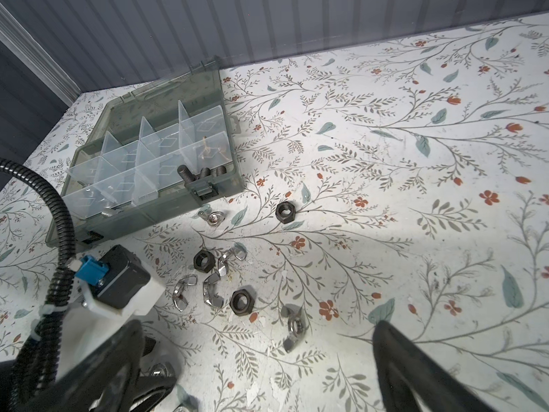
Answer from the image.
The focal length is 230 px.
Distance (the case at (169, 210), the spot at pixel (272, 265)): 16.7 cm
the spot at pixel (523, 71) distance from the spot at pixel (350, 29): 27.5 cm
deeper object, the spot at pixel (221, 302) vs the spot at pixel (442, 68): the spot at pixel (442, 68)
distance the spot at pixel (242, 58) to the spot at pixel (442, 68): 39.9 cm
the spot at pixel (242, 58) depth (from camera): 54.0 cm
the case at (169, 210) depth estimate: 32.5 cm
